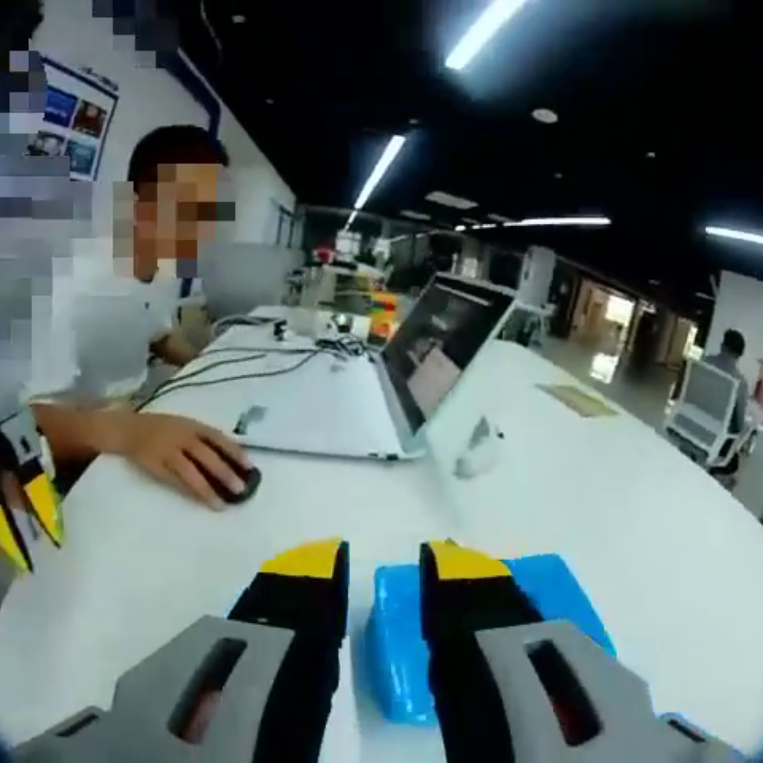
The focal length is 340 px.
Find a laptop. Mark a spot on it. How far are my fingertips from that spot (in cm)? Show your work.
Where the fingertips would meet: pixel (412, 521), depth ~ 12.8 cm
Laptop: pixel (366, 406), depth ~ 55.0 cm
Ahead = object depth - fingertip depth = 55.0 - 12.8 = 42.2 cm
Right of the fingertips ~ -4.0 cm
Down from the fingertips ~ -2.0 cm
Total distance = sqrt(ahead**2 + right**2 + down**2) = sqrt(42.2**2 + (-4.0)**2 + (-2.0)**2) = 42.4 cm
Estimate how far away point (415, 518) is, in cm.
34.1
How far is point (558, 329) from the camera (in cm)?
501.9
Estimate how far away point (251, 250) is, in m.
1.733
